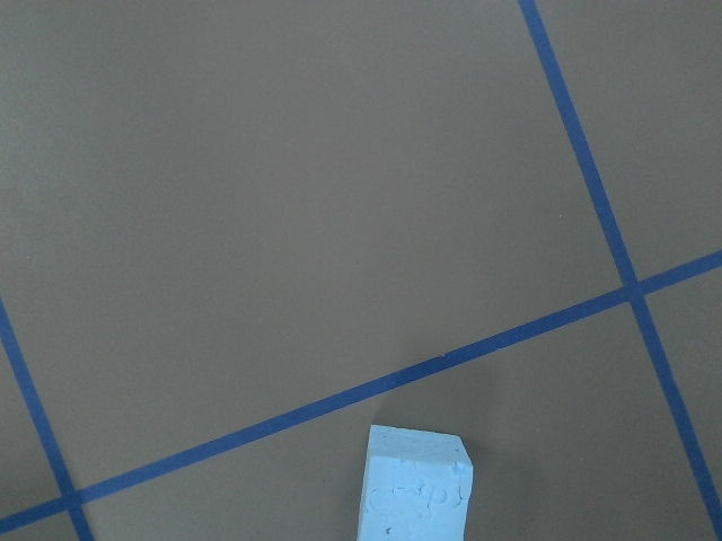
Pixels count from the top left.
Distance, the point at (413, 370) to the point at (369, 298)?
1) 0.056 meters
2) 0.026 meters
1) 0.056 meters

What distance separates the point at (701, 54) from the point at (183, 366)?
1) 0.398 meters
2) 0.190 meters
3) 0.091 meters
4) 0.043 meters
1) 0.398 meters

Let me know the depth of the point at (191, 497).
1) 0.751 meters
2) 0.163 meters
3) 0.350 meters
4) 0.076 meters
3) 0.350 meters

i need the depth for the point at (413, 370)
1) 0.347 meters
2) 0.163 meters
1) 0.347 meters

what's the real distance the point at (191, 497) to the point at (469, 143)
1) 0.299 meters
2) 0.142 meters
1) 0.299 meters

